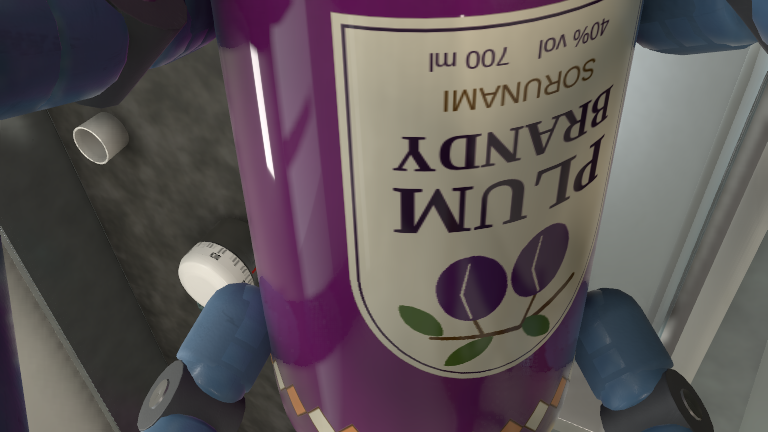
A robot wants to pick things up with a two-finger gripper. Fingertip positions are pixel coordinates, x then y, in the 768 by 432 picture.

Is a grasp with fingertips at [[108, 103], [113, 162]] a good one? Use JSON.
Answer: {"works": true}

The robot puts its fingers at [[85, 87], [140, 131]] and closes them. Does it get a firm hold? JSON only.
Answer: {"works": false, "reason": "slips"}

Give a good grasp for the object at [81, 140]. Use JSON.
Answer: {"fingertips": [[84, 104], [131, 159]]}

